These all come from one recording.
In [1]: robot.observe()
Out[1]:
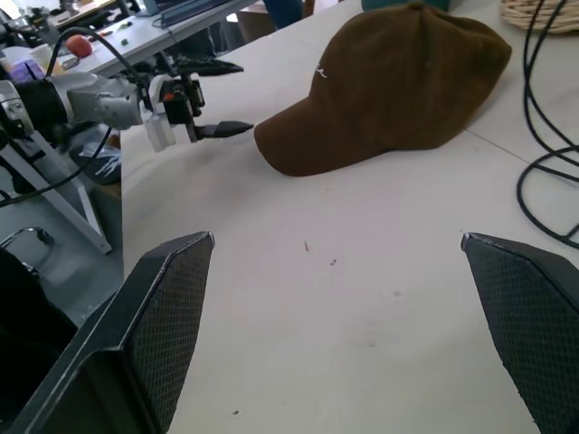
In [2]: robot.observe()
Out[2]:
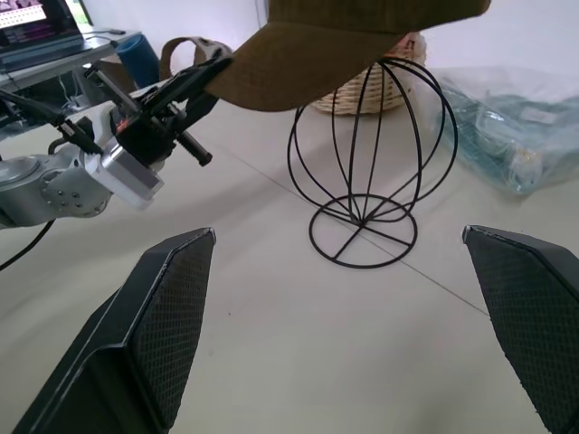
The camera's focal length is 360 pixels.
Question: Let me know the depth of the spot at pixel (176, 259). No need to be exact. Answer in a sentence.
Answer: The camera is 8 cm from the spot at pixel (176, 259).

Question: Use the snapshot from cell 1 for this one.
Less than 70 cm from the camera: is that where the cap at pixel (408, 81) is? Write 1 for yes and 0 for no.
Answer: 1

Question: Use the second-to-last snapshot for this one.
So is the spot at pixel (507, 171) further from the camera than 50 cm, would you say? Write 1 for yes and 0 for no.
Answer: 0

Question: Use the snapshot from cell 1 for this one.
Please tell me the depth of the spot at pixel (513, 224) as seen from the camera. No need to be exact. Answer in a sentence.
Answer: I'd estimate 28 cm.

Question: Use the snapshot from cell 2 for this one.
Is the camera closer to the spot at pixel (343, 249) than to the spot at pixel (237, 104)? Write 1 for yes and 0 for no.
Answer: 0

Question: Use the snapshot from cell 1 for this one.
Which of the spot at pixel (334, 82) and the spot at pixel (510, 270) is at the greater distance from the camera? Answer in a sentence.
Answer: The spot at pixel (334, 82) is the more distant one.

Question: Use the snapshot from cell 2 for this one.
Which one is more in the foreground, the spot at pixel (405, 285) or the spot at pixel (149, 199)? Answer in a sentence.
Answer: I'd say the spot at pixel (149, 199).

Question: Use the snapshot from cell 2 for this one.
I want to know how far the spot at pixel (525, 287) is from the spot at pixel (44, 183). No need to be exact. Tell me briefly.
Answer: approx 35 cm

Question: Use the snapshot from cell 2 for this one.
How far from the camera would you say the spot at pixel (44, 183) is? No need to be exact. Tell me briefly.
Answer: Depth: 30 cm.

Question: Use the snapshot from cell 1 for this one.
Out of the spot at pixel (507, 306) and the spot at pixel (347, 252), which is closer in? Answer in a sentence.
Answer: The spot at pixel (507, 306) is closer.

